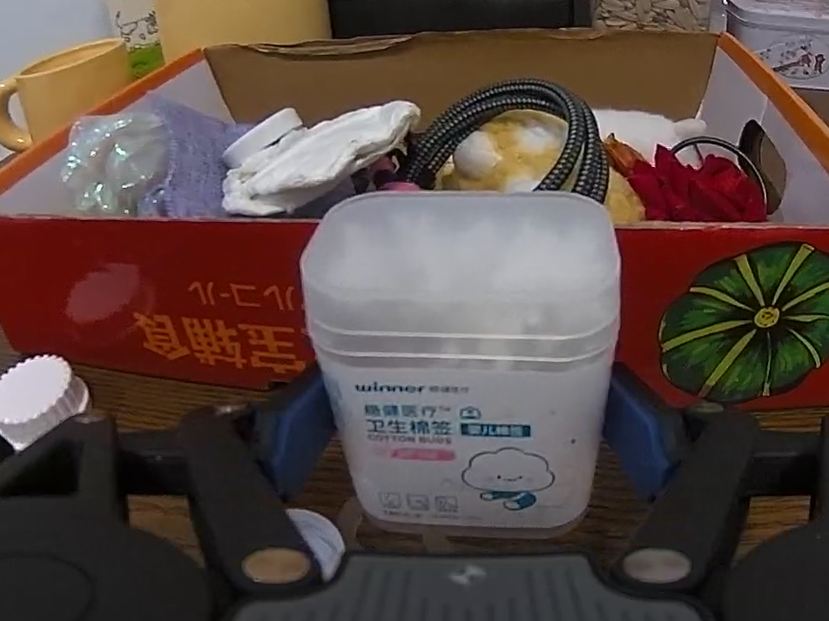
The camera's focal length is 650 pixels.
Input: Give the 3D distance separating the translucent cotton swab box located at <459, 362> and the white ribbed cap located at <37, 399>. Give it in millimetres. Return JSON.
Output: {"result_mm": 167}
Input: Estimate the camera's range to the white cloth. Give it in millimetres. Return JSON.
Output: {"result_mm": 230}
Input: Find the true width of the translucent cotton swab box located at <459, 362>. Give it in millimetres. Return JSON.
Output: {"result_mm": 54}
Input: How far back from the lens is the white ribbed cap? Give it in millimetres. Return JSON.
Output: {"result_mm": 182}
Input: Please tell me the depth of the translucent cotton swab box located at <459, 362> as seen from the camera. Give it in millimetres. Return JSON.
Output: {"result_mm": 113}
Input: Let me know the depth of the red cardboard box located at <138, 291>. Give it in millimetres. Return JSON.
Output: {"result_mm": 190}
